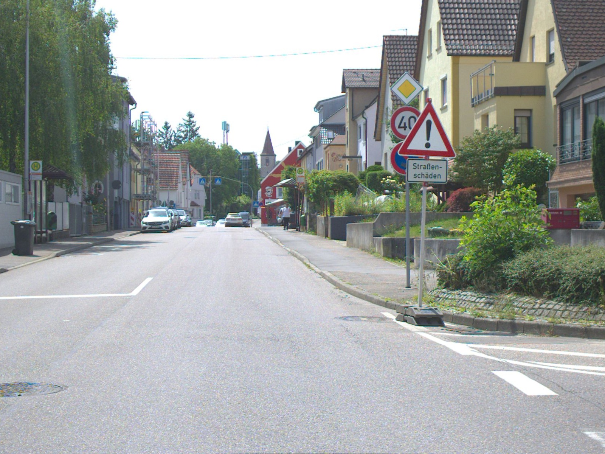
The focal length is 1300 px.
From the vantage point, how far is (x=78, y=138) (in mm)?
49580

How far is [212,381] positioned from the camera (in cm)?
1108

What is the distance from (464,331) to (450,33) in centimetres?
4593

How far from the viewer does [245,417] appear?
30.1 ft

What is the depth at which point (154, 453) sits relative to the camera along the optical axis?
7.86 metres

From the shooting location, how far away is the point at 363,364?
1226 cm

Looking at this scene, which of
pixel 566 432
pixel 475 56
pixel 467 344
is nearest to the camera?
pixel 566 432

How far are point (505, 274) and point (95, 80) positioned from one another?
36720mm

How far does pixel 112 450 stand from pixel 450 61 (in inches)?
2124

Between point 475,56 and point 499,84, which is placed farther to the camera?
point 475,56

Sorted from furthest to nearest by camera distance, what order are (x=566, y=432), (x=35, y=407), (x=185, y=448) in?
(x=35, y=407)
(x=566, y=432)
(x=185, y=448)

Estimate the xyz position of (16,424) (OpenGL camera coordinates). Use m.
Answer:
(-1.97, -1.35, -8.94)

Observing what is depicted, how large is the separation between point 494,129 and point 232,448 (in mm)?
40717

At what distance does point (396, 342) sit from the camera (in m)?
14.5

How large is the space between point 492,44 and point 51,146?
65.9 feet

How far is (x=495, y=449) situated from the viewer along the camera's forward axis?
807 cm

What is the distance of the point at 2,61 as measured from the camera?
1982 inches

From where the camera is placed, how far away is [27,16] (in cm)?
4990

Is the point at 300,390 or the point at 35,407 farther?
the point at 300,390

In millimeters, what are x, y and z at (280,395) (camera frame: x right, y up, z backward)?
(-176, -1324, -10268)

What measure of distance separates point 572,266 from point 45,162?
112ft

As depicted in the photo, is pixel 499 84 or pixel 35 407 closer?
pixel 35 407

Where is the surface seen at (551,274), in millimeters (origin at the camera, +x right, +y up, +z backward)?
(3291, -627, -17078)
